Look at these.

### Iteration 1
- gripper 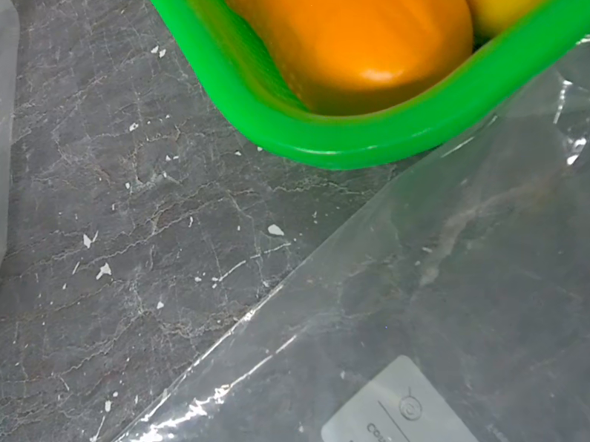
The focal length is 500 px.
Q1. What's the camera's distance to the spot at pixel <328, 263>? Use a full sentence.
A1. The spot at pixel <328, 263> lies at roughly 0.256 metres from the camera.

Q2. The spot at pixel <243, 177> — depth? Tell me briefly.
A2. The spot at pixel <243, 177> sits 0.282 metres from the camera.

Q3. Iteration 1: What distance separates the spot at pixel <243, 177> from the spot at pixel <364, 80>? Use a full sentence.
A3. The spot at pixel <243, 177> and the spot at pixel <364, 80> are 0.102 metres apart.


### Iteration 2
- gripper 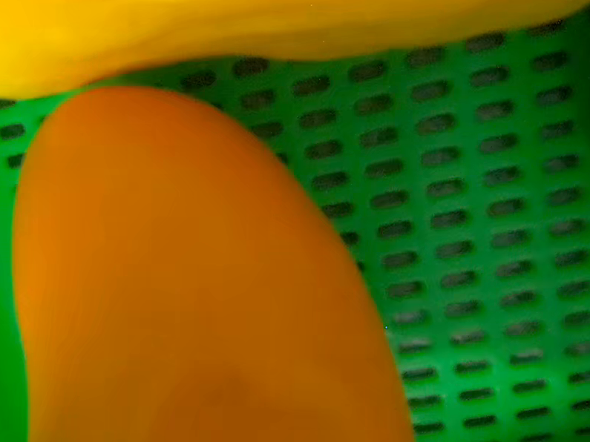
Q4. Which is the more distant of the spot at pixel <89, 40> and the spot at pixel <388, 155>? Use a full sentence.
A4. Of the spot at pixel <89, 40> and the spot at pixel <388, 155>, the one farther from the camera is the spot at pixel <388, 155>.

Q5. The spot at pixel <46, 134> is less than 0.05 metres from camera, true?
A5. Nope

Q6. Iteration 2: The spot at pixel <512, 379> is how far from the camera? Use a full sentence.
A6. The spot at pixel <512, 379> is at a depth of 0.123 metres.

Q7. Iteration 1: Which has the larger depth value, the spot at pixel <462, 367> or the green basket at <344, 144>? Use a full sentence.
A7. Ranking the spot at pixel <462, 367> and the green basket at <344, 144> by depth, the farther comes out as the spot at pixel <462, 367>.

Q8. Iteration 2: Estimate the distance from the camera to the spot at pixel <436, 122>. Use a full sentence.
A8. From the lens, the spot at pixel <436, 122> is about 0.107 metres away.

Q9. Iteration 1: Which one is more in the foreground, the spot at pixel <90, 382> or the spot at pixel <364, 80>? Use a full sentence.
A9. Weighing the spot at pixel <90, 382> against the spot at pixel <364, 80> for camera distance, the nearer is the spot at pixel <364, 80>.

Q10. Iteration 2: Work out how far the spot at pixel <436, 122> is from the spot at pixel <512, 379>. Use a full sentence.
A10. Between the spot at pixel <436, 122> and the spot at pixel <512, 379>, the distance is 0.057 metres.

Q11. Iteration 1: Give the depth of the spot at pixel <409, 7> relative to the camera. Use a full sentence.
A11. The z-distance from the camera to the spot at pixel <409, 7> is 0.202 metres.

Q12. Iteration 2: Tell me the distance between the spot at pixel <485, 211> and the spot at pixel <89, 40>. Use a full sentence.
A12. Measured in 3D, the distance from the spot at pixel <485, 211> to the spot at pixel <89, 40> is 0.086 metres.

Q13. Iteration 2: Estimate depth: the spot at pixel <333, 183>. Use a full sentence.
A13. The distance from the camera to the spot at pixel <333, 183> is 0.110 metres.

